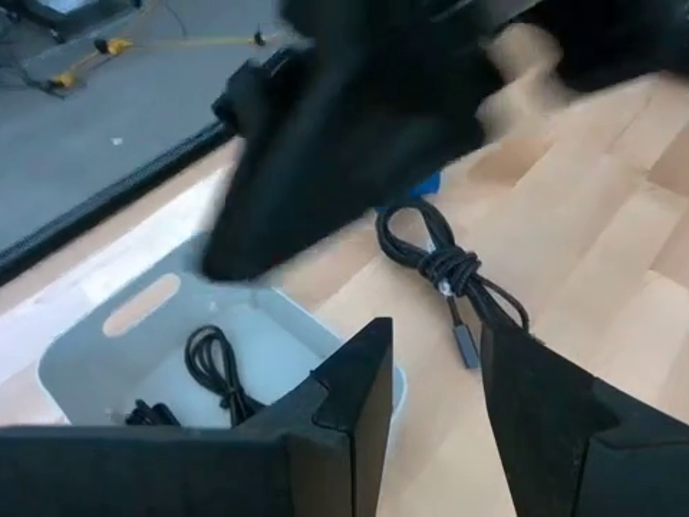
Work out how far the surface at column 29, row 73 is from the surface at column 2, row 398. ~2626 mm
For my depth test, please say which of the surface at column 29, row 73 and the surface at column 172, row 369 is the farther object. the surface at column 29, row 73
How far back from the lens is the surface at column 221, row 293? ~385 mm
Depth to the surface at column 36, row 187, please. ~1909 mm
quick q: the surface at column 2, row 398 under 220 mm from the cam? Write 1 for yes and 0 for no. 0
Which has more distance from the camera: the surface at column 468, row 262 or the surface at column 38, row 151? the surface at column 38, row 151
Please estimate how far the surface at column 172, row 369 lies from the surface at column 36, row 187. ~1902 mm
What's the as-the-crow-flies distance from the surface at column 221, row 293 to the surface at column 38, row 151? ~2090 mm
